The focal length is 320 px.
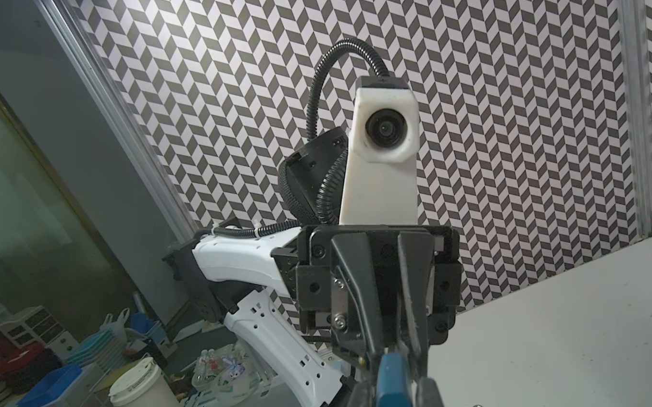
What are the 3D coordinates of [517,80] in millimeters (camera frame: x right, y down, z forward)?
(403, -241, 621)

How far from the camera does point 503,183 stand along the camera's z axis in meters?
0.68

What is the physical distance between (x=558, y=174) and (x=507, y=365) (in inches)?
16.56

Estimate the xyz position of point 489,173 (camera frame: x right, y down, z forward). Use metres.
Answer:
(0.371, -0.064, 0.674)

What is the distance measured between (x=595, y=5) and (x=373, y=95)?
728mm

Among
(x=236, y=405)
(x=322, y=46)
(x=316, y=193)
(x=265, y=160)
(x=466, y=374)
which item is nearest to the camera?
(x=316, y=193)

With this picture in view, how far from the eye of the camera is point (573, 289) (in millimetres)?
595

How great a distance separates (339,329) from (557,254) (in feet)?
2.56

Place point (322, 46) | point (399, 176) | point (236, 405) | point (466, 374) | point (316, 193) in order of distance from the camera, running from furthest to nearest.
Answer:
point (236, 405)
point (322, 46)
point (466, 374)
point (316, 193)
point (399, 176)

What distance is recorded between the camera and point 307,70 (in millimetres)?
659

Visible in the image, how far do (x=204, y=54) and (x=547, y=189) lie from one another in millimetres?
765

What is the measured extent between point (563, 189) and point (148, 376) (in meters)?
0.98

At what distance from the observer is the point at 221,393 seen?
2.629ft

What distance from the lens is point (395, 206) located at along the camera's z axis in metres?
0.18

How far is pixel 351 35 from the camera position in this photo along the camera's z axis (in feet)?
2.09

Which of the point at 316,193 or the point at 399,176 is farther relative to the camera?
the point at 316,193

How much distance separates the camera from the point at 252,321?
48.5cm

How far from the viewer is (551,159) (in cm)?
65.0

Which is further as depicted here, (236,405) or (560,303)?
(236,405)

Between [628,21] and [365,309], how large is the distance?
815 millimetres

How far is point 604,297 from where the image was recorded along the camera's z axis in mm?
542

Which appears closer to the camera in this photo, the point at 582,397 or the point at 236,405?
the point at 582,397

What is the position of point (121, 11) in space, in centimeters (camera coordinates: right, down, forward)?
(-34.4, -31.0, 66.0)
